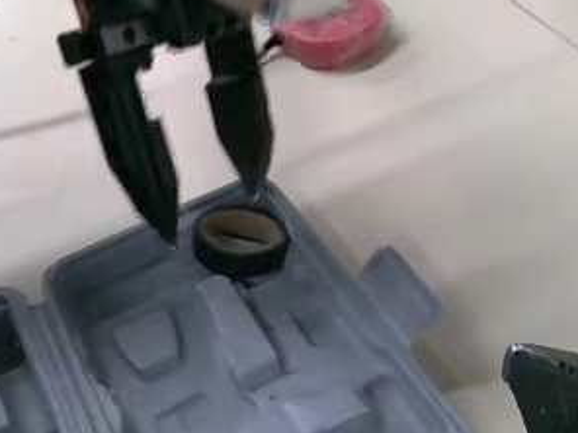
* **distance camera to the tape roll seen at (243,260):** 34.1 cm
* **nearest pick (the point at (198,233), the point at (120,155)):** the point at (120,155)
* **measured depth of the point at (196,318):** 33.5 cm
